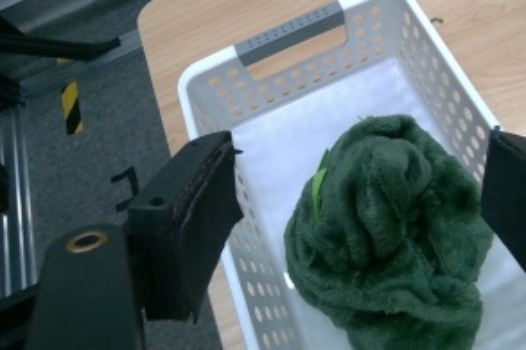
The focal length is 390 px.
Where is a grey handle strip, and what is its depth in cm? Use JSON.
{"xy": [318, 22], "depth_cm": 27.0}
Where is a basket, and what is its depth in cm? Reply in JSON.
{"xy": [386, 74], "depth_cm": 32.4}
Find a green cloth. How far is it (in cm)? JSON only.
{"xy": [390, 234], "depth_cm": 19.1}
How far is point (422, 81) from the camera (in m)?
0.292
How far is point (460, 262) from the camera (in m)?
0.213
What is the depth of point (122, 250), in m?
0.062
